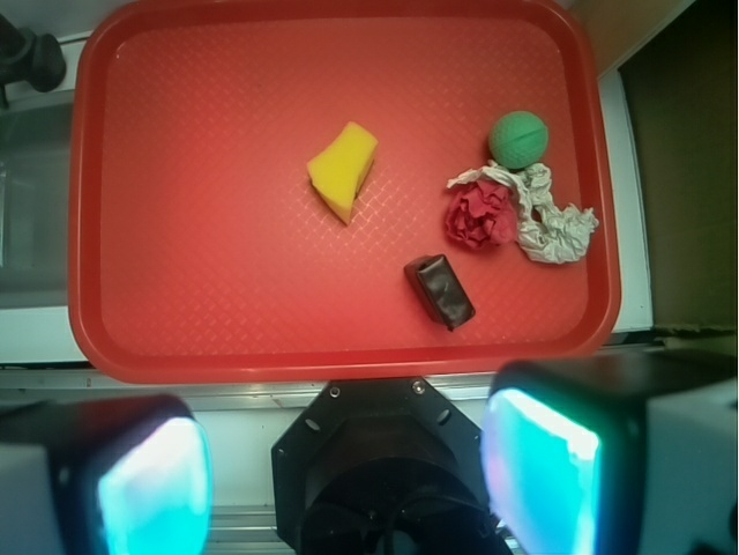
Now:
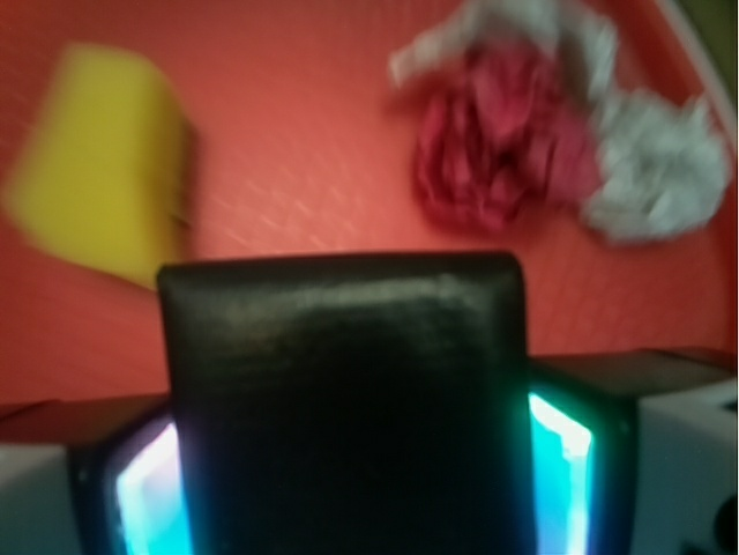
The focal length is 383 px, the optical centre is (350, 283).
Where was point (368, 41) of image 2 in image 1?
[451, 142]
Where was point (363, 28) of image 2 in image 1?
[451, 135]
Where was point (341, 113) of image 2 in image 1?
[429, 169]
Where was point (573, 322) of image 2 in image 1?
[497, 289]
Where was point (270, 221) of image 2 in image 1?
[385, 204]
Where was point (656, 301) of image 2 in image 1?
[540, 295]
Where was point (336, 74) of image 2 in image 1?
[432, 152]
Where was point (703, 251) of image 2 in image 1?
[574, 282]
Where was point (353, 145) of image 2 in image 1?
[430, 184]
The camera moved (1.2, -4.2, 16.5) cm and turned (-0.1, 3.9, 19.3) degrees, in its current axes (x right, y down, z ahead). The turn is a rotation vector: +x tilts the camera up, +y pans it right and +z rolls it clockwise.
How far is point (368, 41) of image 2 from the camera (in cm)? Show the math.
In image 1: (451, 142)
Lens distortion: too large to triangulate
Estimated depth ≈ 12.6 cm
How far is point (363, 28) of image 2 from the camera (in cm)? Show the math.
In image 1: (451, 135)
Lens distortion: too large to triangulate
Estimated depth ≈ 12.6 cm
